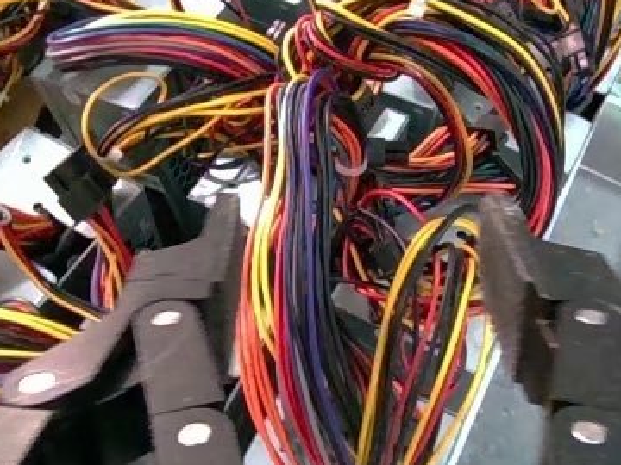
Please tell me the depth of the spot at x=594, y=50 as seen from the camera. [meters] Close to 0.320 meters.
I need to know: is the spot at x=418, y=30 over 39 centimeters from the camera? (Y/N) N
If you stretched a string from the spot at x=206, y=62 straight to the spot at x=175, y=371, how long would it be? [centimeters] My estimate is 16.5 centimeters.
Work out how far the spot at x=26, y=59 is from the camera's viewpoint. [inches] I'd say 14.4 inches.
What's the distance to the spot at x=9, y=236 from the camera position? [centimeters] It's about 25.0 centimeters away.
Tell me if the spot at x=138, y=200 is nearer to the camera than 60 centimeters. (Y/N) Y
